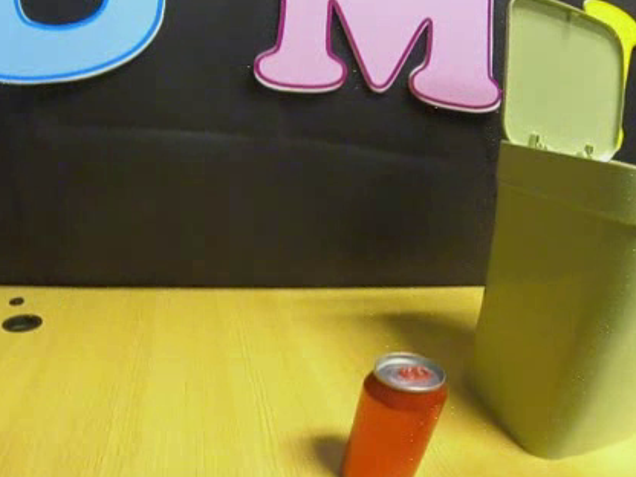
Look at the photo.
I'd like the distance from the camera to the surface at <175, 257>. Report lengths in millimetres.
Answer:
Roughly 646 millimetres.
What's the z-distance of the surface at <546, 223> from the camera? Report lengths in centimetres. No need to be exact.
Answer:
Roughly 41 centimetres.
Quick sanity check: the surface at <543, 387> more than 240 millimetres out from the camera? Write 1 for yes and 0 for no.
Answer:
1
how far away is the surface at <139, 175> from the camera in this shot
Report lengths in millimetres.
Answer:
Roughly 579 millimetres.
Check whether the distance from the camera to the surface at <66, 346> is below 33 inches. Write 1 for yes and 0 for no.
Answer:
1
